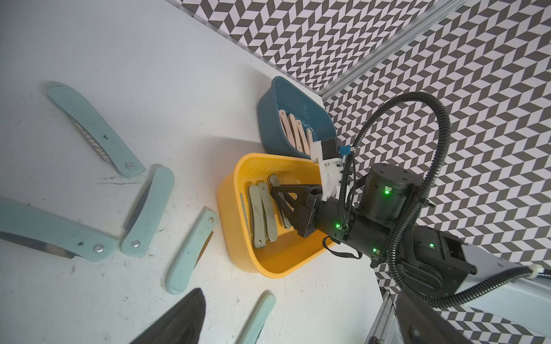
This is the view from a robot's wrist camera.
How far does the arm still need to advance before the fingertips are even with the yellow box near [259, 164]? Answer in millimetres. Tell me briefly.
About 234 millimetres, forward only.
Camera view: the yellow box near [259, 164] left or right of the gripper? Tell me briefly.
Left!
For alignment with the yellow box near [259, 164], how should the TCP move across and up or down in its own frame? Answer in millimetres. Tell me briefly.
Shift 52 millimetres left and 27 millimetres down.
